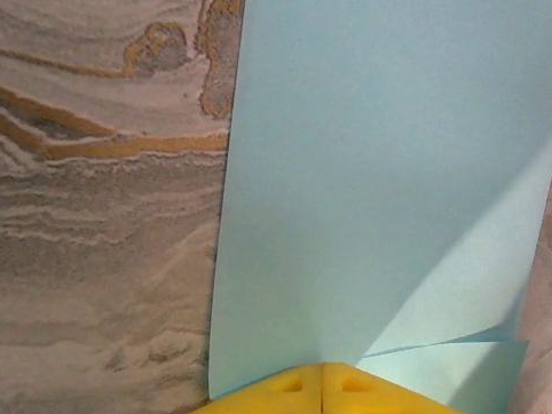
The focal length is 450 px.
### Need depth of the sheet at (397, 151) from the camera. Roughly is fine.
9 cm

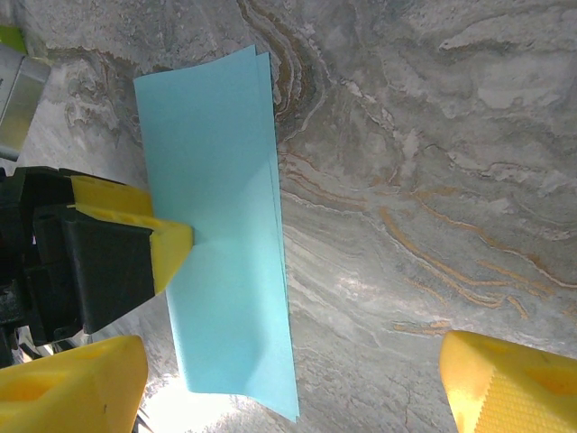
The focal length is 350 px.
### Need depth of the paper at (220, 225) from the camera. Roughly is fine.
20 cm

